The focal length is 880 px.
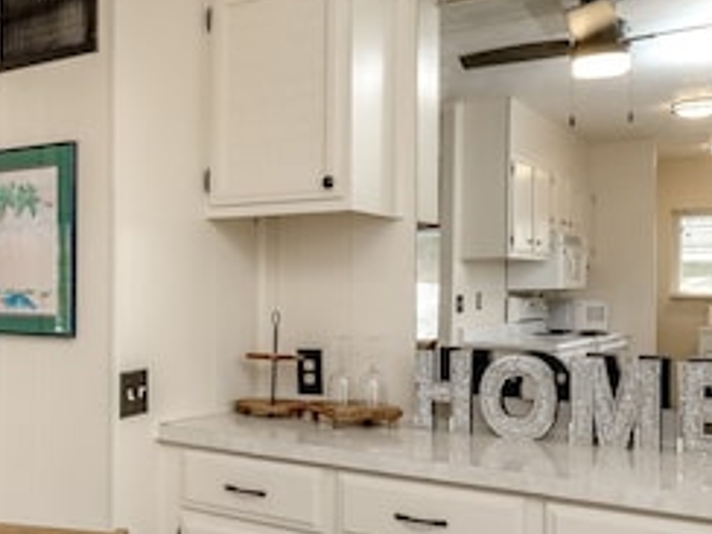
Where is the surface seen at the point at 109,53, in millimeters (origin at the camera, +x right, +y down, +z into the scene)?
(-654, -565, 2267)

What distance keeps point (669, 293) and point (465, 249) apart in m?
0.53

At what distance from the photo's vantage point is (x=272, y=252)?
2835 millimetres

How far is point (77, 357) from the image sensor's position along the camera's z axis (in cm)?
226

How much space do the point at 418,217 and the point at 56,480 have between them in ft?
4.19

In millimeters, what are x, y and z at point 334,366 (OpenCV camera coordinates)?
(-81, 302, 2695)

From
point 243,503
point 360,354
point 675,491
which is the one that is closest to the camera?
point 675,491

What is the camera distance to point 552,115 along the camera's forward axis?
8.64 ft

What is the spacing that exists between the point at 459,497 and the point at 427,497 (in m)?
0.07

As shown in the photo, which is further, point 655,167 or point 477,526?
point 655,167

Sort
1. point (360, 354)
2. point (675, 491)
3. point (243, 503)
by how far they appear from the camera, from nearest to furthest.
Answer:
1. point (675, 491)
2. point (243, 503)
3. point (360, 354)

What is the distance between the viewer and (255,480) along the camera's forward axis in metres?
2.21

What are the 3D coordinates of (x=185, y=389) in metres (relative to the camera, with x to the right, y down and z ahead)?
(-0.50, 0.35, 2.48)

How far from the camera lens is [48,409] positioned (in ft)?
7.53

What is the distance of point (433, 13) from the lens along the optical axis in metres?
2.69

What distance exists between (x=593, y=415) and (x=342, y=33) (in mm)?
1162

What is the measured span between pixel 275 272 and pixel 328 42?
2.46 feet

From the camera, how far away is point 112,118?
2252 mm

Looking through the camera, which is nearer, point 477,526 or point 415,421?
point 477,526

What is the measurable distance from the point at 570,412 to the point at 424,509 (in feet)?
1.78

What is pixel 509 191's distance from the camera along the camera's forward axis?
265 cm

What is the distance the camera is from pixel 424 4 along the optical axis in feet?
8.83
